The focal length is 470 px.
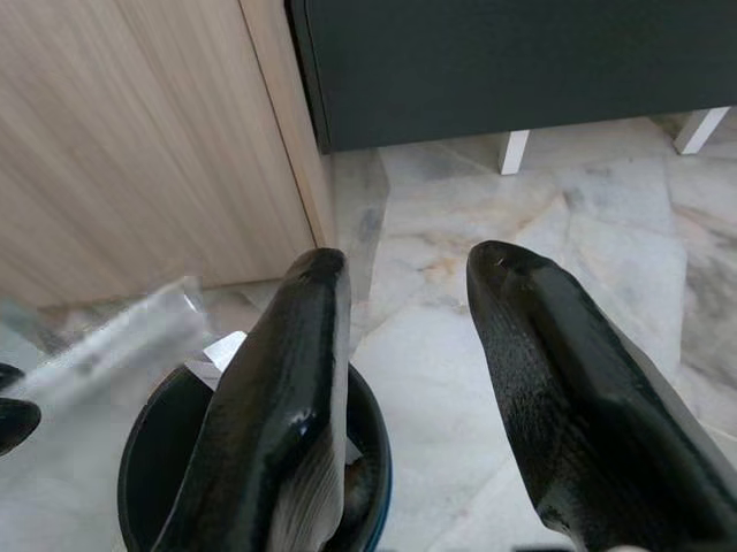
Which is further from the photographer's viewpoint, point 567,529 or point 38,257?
point 38,257

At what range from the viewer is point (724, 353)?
76.1cm

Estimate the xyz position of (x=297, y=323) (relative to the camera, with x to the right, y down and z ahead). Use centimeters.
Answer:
(-1.0, 0.8, 6.6)

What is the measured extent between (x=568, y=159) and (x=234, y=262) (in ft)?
2.265

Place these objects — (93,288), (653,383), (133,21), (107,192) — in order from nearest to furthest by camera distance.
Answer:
1. (653,383)
2. (133,21)
3. (107,192)
4. (93,288)

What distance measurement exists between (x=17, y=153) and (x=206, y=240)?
0.262 meters

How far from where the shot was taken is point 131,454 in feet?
1.605

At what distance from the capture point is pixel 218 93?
48.9 centimetres

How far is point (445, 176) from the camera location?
966 mm

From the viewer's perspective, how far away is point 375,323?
0.843 meters

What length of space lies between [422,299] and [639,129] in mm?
591

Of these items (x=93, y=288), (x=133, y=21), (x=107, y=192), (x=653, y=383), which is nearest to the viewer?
(x=653, y=383)

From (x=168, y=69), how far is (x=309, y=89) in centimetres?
22.9

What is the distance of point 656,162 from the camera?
3.051 feet

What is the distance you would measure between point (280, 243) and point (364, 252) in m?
0.198

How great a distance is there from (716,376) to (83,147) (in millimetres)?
966

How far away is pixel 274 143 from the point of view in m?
0.559

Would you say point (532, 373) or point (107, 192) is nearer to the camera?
point (532, 373)

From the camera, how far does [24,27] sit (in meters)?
0.413

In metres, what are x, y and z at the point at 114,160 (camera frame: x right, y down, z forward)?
(-0.306, -0.131, 0.564)

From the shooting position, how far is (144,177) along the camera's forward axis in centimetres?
59.4

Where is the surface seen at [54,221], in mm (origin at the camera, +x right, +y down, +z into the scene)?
(-444, -67, 662)

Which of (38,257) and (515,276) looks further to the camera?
(38,257)
